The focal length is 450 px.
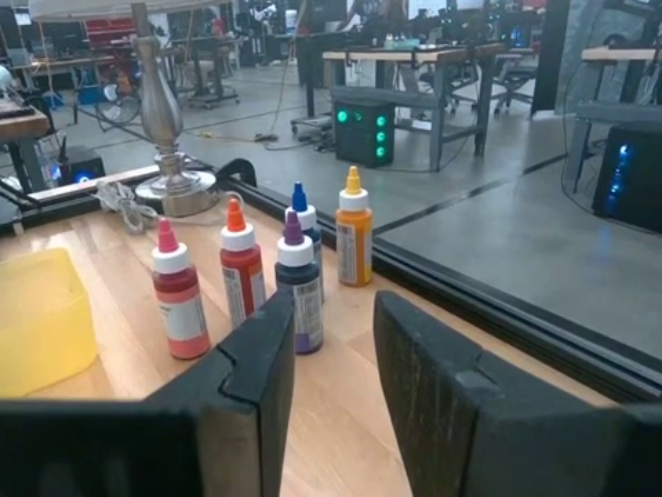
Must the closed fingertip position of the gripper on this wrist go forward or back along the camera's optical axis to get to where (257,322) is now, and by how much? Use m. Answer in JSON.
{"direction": "back", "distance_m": 0.020}

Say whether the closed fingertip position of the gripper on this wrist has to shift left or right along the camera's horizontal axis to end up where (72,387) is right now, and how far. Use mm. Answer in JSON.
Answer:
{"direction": "left", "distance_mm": 206}

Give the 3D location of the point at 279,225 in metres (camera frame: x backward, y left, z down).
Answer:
(-0.606, 0.072, -0.031)

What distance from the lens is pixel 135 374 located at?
34.9 cm

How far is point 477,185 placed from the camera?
3652 mm

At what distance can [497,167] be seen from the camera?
4.05m

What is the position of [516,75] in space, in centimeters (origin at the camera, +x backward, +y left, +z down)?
(-496.8, -197.3, -185.6)

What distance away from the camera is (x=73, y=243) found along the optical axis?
578 mm

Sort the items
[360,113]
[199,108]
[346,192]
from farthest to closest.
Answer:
[199,108], [360,113], [346,192]

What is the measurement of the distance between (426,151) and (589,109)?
1560mm

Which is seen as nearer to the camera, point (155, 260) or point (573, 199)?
point (155, 260)

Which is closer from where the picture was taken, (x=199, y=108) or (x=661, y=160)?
(x=661, y=160)

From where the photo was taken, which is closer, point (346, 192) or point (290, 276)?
point (290, 276)

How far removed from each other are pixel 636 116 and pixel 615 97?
722mm

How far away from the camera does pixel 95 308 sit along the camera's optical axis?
1.432 ft

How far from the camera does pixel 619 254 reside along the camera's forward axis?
261.1 cm

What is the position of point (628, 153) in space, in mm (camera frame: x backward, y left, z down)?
(-2960, -1844, -590)

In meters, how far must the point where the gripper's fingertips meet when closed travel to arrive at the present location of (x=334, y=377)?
0.25

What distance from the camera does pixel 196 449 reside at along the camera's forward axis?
38 millimetres

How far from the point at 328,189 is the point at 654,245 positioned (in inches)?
83.36

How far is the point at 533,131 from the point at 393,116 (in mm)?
1969

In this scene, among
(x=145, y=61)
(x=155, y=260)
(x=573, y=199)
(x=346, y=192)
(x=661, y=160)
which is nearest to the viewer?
(x=155, y=260)

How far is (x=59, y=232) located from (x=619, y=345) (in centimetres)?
207.8

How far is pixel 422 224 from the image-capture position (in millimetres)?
3046

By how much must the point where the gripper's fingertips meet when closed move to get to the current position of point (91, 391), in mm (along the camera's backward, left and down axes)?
(-223, 188, 95)

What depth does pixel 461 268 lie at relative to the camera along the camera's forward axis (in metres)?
2.52

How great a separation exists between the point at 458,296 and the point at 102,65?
5031 mm
